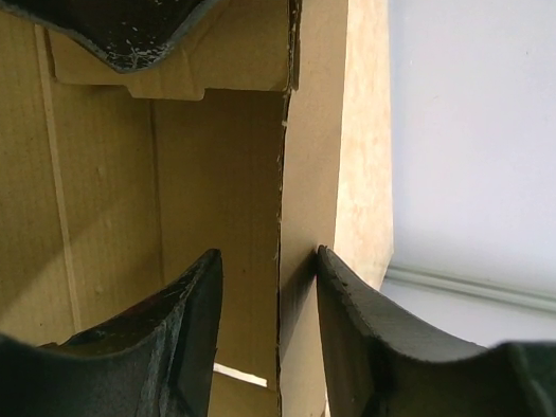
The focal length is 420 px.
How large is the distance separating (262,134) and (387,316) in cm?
10.7

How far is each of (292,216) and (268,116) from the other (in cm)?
6.2

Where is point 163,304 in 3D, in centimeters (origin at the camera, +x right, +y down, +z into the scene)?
(-2.5, 2.1, 9.2)

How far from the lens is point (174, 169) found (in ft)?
0.64

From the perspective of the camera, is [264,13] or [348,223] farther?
[348,223]

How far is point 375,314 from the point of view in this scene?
8.7 cm

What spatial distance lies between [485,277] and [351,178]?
40.8cm

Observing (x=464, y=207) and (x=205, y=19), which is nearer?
(x=205, y=19)

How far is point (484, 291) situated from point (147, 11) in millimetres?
761

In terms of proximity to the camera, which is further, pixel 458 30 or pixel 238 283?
pixel 458 30

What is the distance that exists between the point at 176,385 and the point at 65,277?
0.11 metres

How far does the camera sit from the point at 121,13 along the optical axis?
90 millimetres

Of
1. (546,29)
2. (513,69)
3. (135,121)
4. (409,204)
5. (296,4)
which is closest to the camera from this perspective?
(296,4)

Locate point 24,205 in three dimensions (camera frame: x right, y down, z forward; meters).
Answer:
(-0.088, -0.001, 0.144)

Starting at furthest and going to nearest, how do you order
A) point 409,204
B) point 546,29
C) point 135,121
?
point 409,204
point 546,29
point 135,121

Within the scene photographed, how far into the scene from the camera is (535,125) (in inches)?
21.02

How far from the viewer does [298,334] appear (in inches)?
5.75

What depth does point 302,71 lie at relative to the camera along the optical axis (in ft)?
0.37

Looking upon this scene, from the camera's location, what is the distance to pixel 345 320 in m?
0.09

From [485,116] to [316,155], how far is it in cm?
51.2

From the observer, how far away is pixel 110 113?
17.0cm

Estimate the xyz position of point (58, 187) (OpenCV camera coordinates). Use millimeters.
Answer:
(-82, -8, 154)

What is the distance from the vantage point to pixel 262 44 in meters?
0.11
